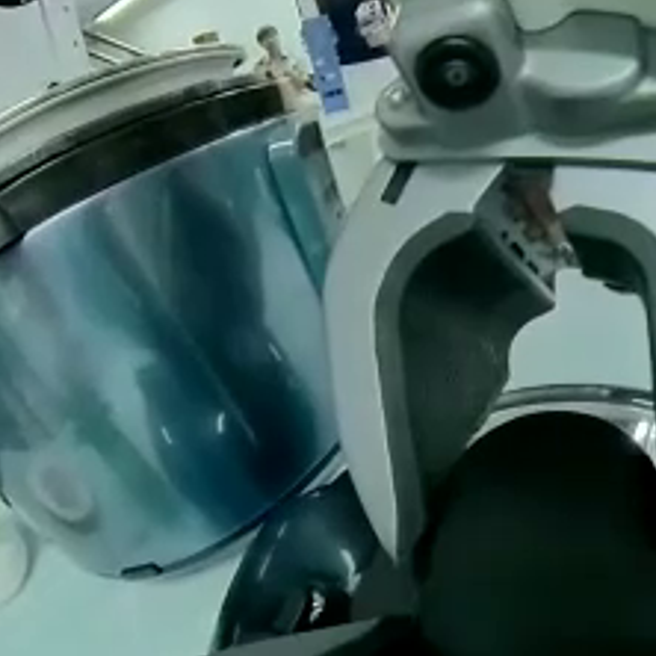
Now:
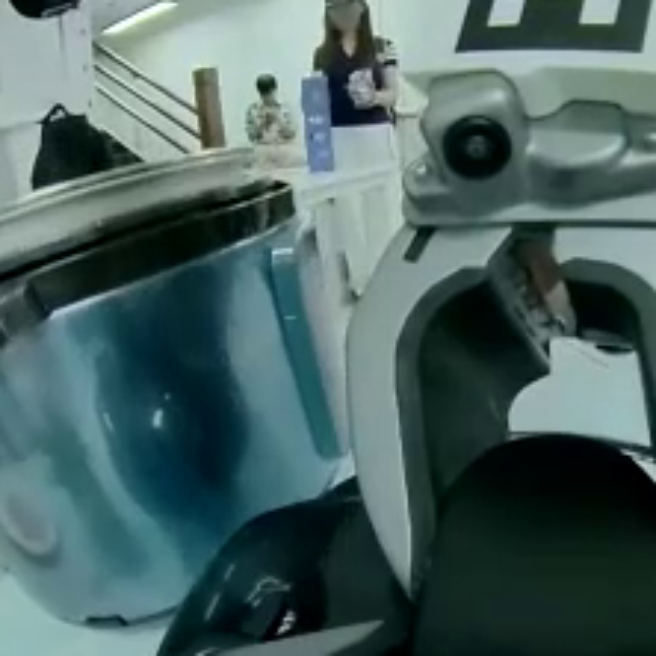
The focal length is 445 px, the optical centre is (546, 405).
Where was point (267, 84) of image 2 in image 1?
[268, 35]
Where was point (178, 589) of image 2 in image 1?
[216, 531]
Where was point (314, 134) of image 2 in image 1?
[324, 76]
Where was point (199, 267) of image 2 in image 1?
[188, 165]
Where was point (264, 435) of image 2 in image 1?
[289, 357]
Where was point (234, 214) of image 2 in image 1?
[221, 103]
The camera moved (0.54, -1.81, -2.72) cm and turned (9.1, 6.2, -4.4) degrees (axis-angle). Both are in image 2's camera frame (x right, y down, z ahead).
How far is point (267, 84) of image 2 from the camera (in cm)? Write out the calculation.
Match in image 1: (268, 35)
Lens distortion: too large to triangulate
Depth ≈ 293.1 cm
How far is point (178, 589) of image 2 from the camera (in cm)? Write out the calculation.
Match in image 1: (216, 531)
Lens distortion: too large to triangulate
Depth ≈ 17.8 cm
